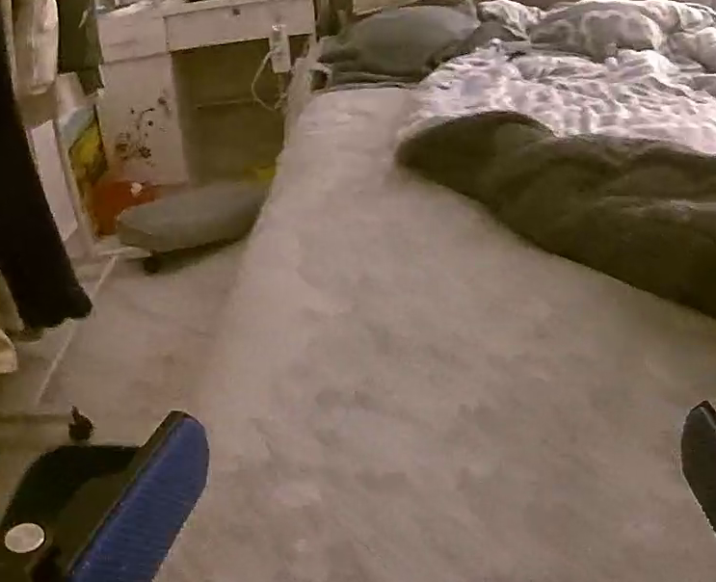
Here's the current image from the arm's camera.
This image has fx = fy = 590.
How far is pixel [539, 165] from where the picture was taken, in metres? About 0.594 metres.
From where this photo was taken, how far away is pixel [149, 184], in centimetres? About 190.4 centimetres.
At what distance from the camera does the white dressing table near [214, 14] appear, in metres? About 1.661 metres.
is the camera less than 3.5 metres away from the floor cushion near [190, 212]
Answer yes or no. Yes.
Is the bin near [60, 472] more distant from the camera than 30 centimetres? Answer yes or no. Yes.
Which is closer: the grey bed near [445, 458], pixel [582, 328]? The grey bed near [445, 458].
